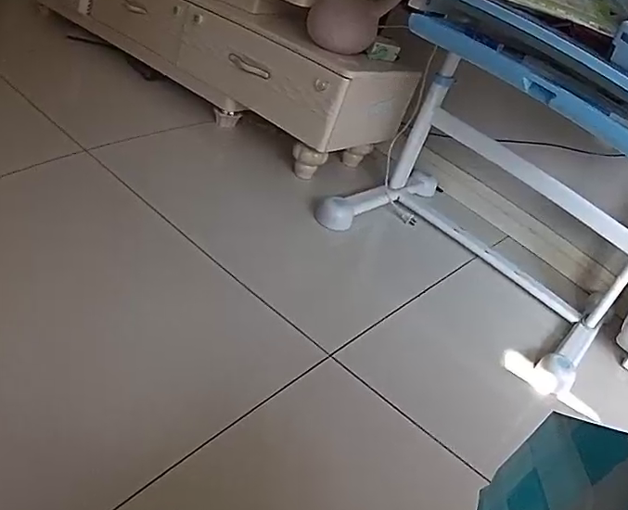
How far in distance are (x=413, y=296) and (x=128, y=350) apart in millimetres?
569

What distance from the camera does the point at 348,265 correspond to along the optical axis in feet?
3.768

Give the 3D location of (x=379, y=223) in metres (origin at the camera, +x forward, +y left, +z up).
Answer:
(1.318, -0.150, 0.073)

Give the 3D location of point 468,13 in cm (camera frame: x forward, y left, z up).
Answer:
(98.5, -26.8, 46.6)

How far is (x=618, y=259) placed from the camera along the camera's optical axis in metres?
1.273

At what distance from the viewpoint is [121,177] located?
1195mm

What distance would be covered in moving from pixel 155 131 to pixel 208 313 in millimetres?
664

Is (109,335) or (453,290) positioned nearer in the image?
(109,335)

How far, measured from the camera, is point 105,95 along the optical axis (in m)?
1.507

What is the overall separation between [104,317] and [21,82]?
3.379 ft

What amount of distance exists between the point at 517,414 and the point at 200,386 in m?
0.544

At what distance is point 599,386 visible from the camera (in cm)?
106.0

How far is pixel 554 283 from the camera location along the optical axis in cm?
132.9

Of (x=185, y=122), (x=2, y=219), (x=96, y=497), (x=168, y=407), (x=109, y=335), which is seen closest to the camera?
(x=96, y=497)

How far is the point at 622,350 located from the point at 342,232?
2.315 feet

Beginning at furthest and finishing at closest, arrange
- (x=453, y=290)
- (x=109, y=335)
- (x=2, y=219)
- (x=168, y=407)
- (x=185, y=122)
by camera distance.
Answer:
(x=185, y=122)
(x=453, y=290)
(x=2, y=219)
(x=109, y=335)
(x=168, y=407)

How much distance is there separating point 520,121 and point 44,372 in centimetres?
118.5

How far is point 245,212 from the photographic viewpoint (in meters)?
1.204

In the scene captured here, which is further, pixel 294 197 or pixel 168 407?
pixel 294 197

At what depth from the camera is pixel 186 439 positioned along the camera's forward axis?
2.380 feet

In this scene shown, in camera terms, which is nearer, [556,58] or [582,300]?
[556,58]

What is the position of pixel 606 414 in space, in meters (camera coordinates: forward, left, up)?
(0.998, -0.579, -0.305)

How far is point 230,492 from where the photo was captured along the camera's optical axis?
67.5 centimetres
